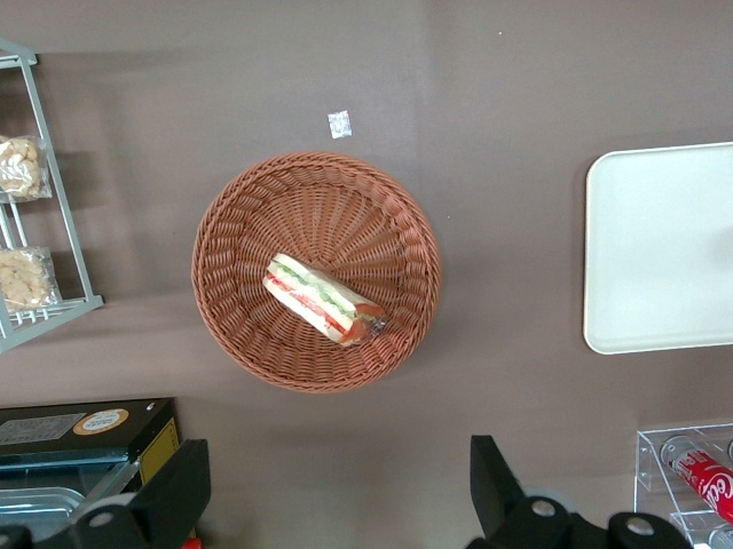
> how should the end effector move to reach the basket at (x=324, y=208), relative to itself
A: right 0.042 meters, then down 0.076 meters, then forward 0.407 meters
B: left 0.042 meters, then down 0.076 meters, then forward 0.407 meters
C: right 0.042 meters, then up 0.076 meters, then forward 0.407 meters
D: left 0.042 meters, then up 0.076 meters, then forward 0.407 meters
D
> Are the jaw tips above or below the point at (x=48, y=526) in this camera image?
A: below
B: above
B
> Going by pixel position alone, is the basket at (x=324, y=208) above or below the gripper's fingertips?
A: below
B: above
B
